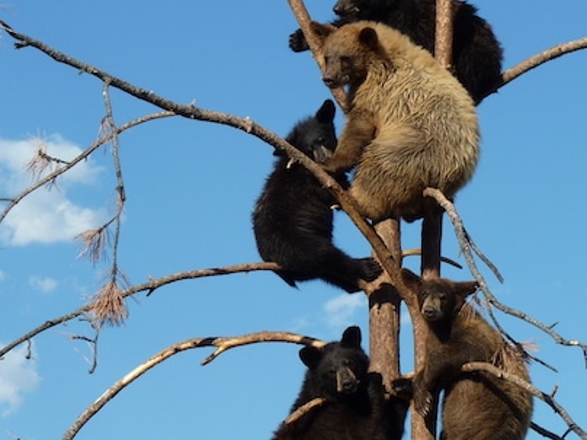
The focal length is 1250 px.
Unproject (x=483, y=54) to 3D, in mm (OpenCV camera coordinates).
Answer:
(1224, -1068, 8121)

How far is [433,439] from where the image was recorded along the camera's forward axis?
671 cm

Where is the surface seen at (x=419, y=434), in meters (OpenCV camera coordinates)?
(0.68, 1.16, 6.70)

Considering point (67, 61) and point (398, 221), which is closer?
point (67, 61)

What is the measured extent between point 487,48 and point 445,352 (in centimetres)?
233

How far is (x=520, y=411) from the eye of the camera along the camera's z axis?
6.77 m

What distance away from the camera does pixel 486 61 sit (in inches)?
319

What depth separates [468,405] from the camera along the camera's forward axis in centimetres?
670

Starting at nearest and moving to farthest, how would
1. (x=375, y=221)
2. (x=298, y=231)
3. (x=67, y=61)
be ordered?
(x=67, y=61) → (x=375, y=221) → (x=298, y=231)

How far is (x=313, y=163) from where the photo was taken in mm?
6547

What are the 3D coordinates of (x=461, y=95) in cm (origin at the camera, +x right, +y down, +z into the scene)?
(97, -72, 725)

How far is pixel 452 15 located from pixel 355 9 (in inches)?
38.8

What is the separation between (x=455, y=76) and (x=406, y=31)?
69 cm

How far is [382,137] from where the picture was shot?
694 cm

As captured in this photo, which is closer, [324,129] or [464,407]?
[464,407]

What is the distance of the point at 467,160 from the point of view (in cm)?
709

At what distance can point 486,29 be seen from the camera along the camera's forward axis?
825 centimetres

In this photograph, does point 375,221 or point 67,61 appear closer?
point 67,61

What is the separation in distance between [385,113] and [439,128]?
33cm

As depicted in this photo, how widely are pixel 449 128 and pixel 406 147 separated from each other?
1.05 feet

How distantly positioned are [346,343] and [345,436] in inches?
24.6

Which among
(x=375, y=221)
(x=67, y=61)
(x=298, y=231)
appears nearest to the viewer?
(x=67, y=61)

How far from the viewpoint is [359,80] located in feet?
24.0
